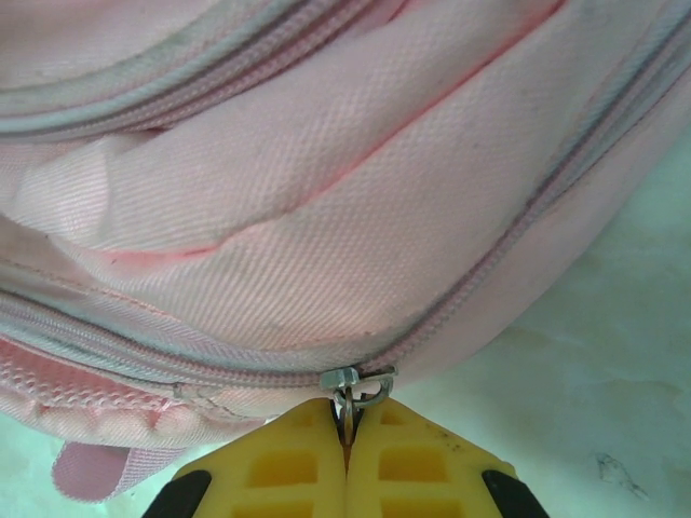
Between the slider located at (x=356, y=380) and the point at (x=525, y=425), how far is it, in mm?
About 74 millimetres
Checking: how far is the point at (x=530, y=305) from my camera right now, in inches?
About 5.4 inches
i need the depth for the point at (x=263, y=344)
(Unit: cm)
About 8.3 centimetres
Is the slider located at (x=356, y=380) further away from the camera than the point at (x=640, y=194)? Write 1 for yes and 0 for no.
0
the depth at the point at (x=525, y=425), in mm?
About 132 millimetres
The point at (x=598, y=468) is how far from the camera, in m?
About 0.125 metres
